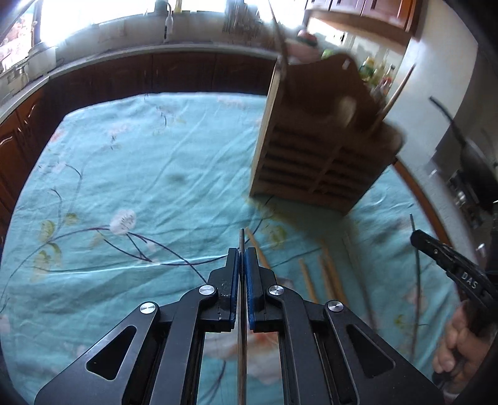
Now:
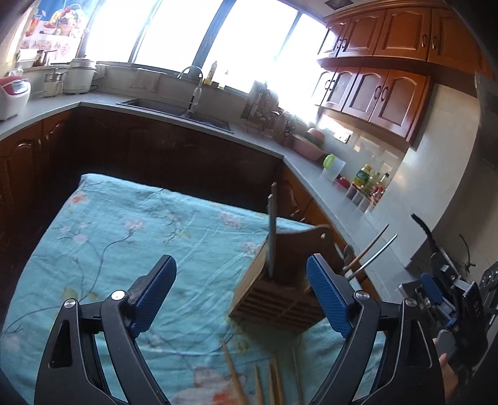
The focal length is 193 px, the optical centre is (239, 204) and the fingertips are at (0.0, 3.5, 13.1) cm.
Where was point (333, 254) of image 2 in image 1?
[364, 90]
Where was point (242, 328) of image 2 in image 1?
[273, 210]
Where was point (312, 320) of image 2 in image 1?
[361, 183]
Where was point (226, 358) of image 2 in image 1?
[257, 256]
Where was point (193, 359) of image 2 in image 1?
[208, 266]
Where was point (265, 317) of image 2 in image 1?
[299, 187]
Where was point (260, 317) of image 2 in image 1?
[291, 187]
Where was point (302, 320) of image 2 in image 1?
[348, 186]
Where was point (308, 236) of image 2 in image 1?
[328, 66]
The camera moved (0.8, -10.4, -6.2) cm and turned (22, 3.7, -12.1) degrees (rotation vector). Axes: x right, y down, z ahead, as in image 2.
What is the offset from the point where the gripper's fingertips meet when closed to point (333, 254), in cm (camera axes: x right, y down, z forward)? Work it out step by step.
Match in image 1: (364, 90)
Lens distortion: too large to triangulate
Depth ≈ 25.6 cm
Right of the camera ≈ 14.0 cm
Down from the camera ≈ 7.4 cm
From the fingertips = (right, down, depth) - fingertips = (14.0, 7.4, 25.6) - (0.0, 3.5, 13.1) = (14.0, 3.9, 12.5) cm
Between the fingers? no
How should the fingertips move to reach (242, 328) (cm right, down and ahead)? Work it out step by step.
Match in image 1: (273, 210)
Lens distortion: too large to triangulate
Depth ≈ 25.8 cm
Right of the camera ≈ 0.5 cm
Down from the camera ≈ 19.6 cm
From the fingertips = (right, down, depth) - fingertips = (0.5, 19.6, 25.8) - (0.0, 3.5, 13.1) = (0.5, 16.1, 12.7) cm
Between the fingers? no
